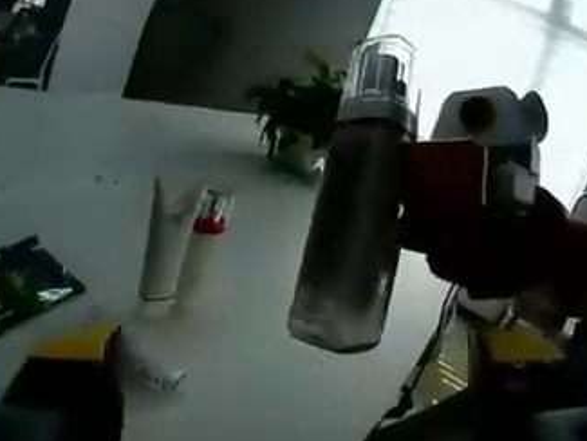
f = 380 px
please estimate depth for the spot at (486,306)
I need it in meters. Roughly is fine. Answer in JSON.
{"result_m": 2.33}

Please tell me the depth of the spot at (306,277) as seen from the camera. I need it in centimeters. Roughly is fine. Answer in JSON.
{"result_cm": 13}

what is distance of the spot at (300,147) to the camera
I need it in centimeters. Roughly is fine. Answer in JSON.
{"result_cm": 109}

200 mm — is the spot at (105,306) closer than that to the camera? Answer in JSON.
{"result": false}

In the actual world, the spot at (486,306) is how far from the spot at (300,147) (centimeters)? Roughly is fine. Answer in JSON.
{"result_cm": 197}

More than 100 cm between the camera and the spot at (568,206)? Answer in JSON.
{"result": true}

